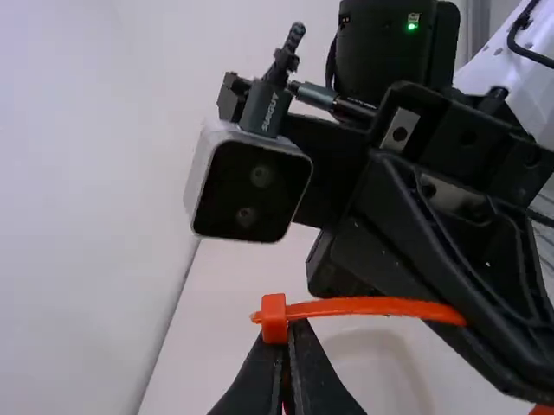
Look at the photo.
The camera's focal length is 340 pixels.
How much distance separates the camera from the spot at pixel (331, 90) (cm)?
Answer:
The depth is 16.8 cm.
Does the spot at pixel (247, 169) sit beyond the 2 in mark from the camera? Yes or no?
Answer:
yes
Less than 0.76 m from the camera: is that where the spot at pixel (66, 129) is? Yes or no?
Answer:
yes
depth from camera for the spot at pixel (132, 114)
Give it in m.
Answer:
About 0.758 m from the camera.
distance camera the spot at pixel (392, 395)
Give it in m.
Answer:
It's about 0.429 m away.
